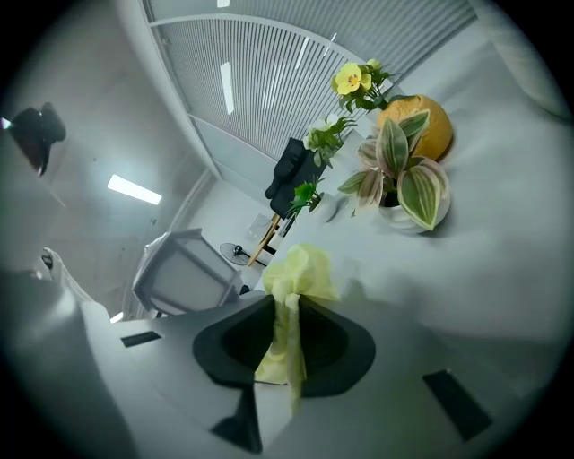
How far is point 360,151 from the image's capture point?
0.10 meters

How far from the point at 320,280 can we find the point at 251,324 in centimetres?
6.7

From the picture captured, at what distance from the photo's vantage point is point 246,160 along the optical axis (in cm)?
168.3

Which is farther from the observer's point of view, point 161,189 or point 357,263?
point 161,189

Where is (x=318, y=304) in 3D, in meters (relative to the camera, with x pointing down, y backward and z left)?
(0.053, -0.087, -0.023)

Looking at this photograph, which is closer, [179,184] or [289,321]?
[289,321]

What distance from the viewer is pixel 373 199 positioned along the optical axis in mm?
80

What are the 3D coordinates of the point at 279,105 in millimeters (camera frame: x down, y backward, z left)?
(-803, -699, 41)

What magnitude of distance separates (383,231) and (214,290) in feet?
0.56

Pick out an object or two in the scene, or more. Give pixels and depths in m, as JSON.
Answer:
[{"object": "pale yellow cloth", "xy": [289, 309], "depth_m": 0.097}]

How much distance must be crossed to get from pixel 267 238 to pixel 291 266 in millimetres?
1569

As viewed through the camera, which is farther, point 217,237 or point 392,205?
point 217,237

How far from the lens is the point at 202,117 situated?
1.17m

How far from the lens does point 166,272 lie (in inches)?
2.66

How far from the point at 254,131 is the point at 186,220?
10.666ft

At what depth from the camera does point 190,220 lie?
3.19m

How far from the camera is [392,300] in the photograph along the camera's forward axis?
0.275 feet

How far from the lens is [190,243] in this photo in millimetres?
91
